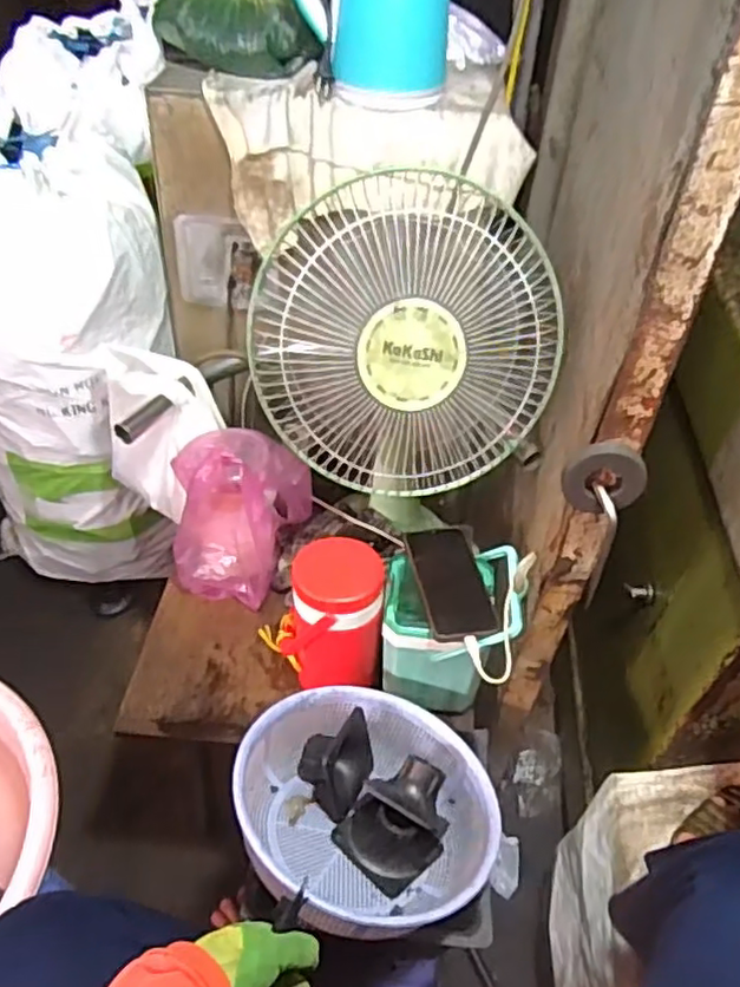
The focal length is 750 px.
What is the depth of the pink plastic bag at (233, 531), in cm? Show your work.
Opposite edges: (250, 429), (250, 610)
Actual span ≈ 24.4 cm
Apparent span = 610 - 429 = 181 px
Depth = focal length * actual span / apparent span = 750 * 24.4 / 181 = 101.1 cm
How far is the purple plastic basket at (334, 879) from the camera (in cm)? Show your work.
Opposite edges: (233, 811), (500, 811)
Actual span ≈ 27.0 cm
Apparent span = 500 - 233 = 267 px
Depth = focal length * actual span / apparent span = 750 * 27.0 / 267 = 75.8 cm
